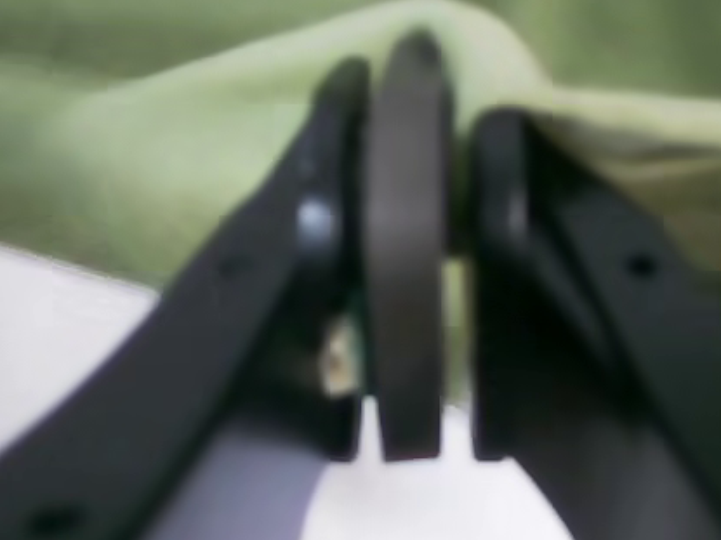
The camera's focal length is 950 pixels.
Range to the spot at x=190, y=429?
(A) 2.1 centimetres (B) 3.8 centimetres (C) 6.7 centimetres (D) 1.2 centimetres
(C)
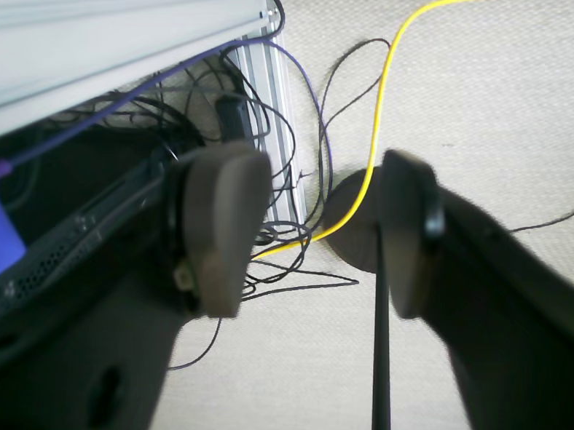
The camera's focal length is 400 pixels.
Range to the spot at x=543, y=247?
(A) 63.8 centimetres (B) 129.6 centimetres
(A)
